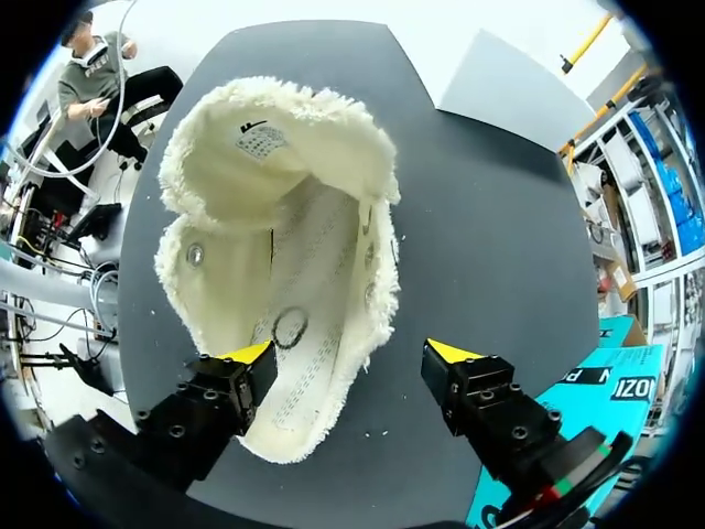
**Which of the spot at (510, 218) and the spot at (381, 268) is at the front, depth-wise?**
The spot at (381, 268)

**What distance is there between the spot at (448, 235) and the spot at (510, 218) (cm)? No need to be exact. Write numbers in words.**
Ten centimetres

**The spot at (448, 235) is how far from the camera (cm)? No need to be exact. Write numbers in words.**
Twenty centimetres

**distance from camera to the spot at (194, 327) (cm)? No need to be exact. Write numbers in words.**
Eight centimetres

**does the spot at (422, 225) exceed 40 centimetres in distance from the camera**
Nope

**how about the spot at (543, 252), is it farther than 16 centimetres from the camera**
Yep

